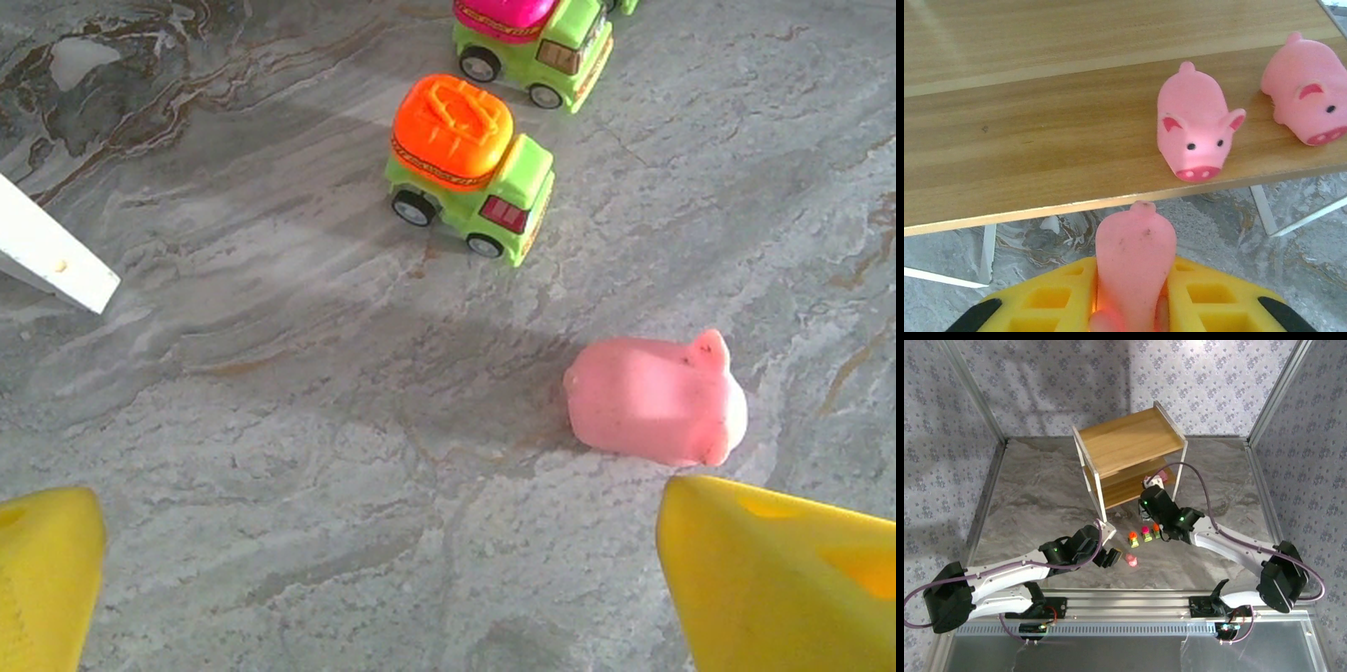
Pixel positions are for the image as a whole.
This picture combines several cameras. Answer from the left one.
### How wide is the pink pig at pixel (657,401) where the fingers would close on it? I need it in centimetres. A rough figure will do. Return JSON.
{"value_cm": 4}

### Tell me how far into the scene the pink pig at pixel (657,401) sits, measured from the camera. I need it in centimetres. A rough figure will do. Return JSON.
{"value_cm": 16}

